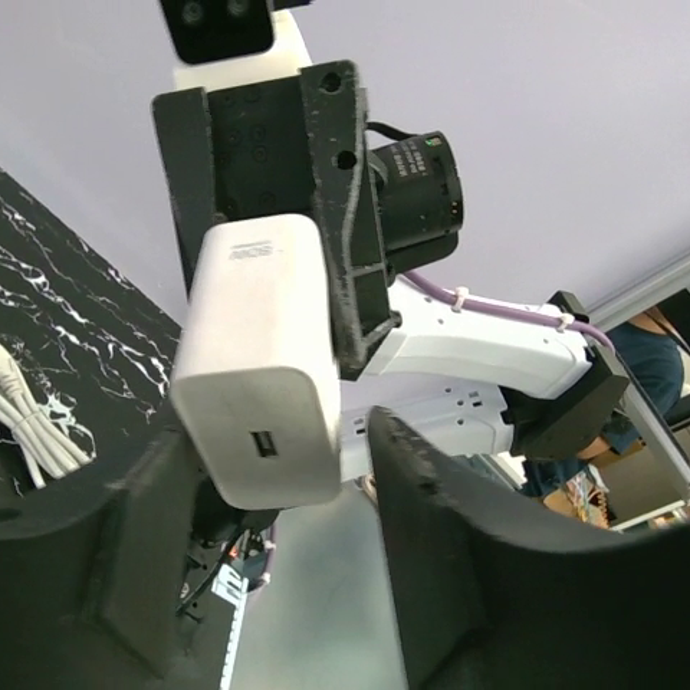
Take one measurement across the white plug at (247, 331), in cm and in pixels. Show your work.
True span ≈ 7.5 cm
Edges: (235, 224), (269, 508)
Span in the image = √((269 - 235)² + (508 - 224)²) = 286 px
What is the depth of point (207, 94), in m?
0.217
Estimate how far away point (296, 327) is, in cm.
11.8
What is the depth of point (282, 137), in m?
0.216
